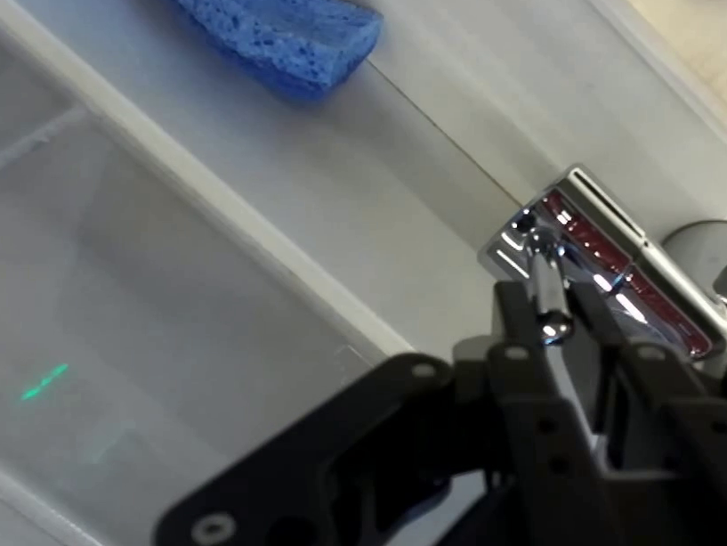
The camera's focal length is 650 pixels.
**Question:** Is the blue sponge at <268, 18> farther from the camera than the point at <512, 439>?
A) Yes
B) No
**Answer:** A)

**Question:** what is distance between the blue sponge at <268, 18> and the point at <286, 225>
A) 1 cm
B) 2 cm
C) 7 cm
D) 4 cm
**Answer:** C)

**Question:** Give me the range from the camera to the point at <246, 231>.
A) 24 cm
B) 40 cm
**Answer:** A)

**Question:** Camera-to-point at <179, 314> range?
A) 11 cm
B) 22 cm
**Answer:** B)

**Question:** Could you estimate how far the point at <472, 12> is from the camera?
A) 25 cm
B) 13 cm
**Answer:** A)

